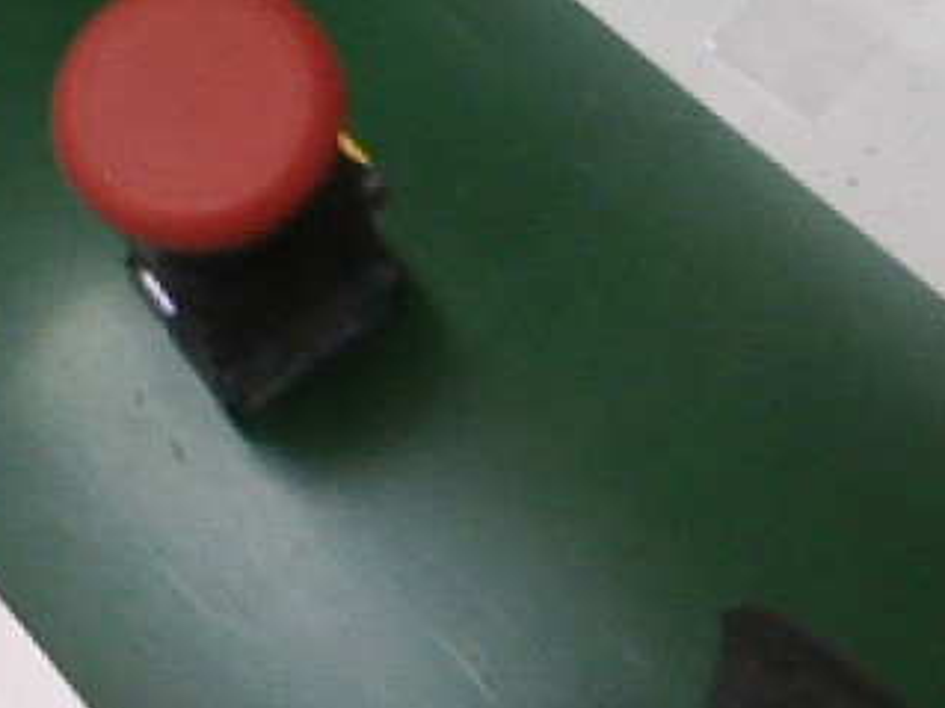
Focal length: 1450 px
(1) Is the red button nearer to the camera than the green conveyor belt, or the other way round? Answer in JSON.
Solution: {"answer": "red button"}
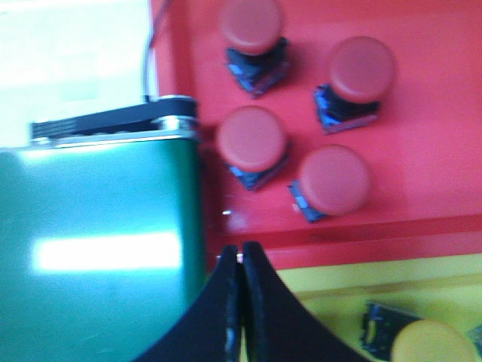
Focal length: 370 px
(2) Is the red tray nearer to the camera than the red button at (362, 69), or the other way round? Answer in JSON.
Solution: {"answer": "red button"}
